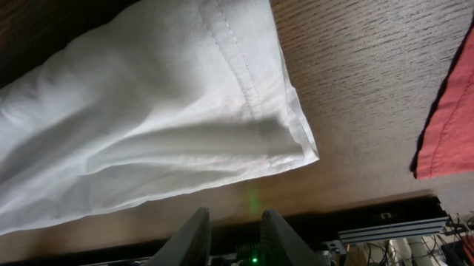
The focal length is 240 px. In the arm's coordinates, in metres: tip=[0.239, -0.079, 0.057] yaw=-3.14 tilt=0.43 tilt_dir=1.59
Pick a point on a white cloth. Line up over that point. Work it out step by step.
White cloth: at (155, 115)
Spot straight below the gripper: (234, 112)
Error right in the image: about -0.042 m
Error up in the image: about 0.004 m
Image right, in the arm's axes = (cos(yaw), sin(yaw)) = (cos(-3.14), sin(-3.14)) = (-1.000, -0.002)
Image up, in the arm's axes = (-sin(yaw), cos(yaw)) = (0.002, -1.000)
Move = error right * image right + error up * image up = -0.042 * (-1.000, -0.002) + 0.004 * (0.002, -1.000) = (0.042, -0.004) m
New position = tip + move = (0.239, -0.079) + (0.042, -0.004) = (0.281, -0.083) m
Length of the move = sqrt(0.042^2 + (-0.004)^2) = 0.042 m
Lined up before moving (within 0.02 m)? 0.042 >= 0.02, so no
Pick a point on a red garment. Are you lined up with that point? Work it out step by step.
Red garment: at (446, 152)
Spot straight below the gripper: (234, 112)
Error right in the image: about 0.152 m
Error up in the image: about -0.044 m
Image right, in the arm's axes = (cos(yaw), sin(yaw)) = (cos(-3.14), sin(-3.14)) = (-1.000, -0.002)
Image up, in the arm's axes = (-sin(yaw), cos(yaw)) = (0.002, -1.000)
Move = error right * image right + error up * image up = 0.152 * (-1.000, -0.002) + (-0.044) * (0.002, -1.000) = (-0.152, 0.044) m
New position = tip + move = (0.239, -0.079) + (-0.152, 0.044) = (0.087, -0.035) m
Length of the move = sqrt((-0.152)^2 + 0.044^2) = 0.158 m
Lined up (within 0.02 m)? 0.158 >= 0.02, so no
